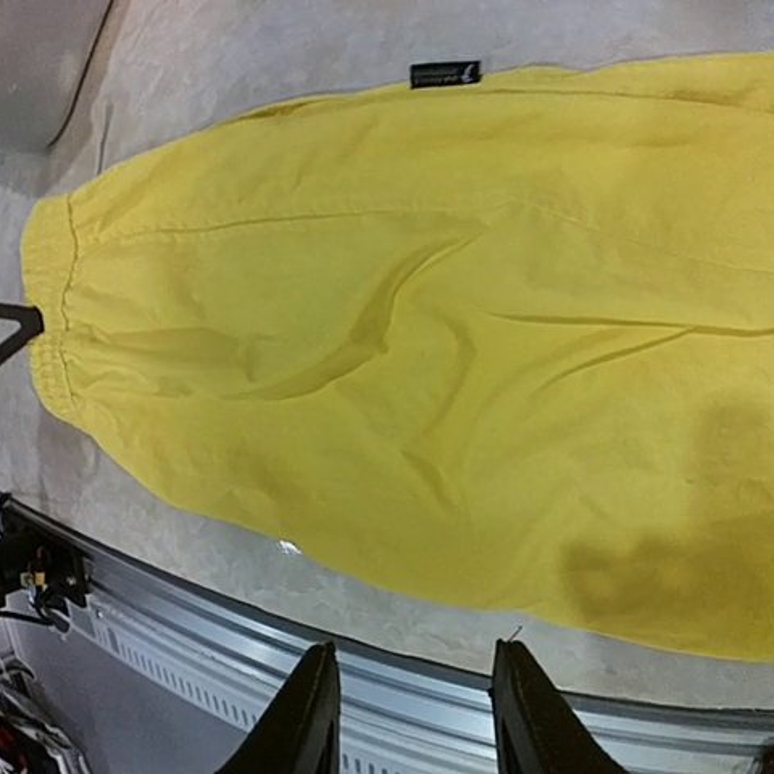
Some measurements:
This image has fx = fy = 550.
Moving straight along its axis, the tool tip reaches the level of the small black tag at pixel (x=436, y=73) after 25.1 centimetres.
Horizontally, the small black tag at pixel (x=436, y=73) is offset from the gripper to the right.
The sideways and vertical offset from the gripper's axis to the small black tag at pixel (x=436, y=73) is 1.5 centimetres right and 12.9 centimetres up.
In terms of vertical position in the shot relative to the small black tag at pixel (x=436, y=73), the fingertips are further down.
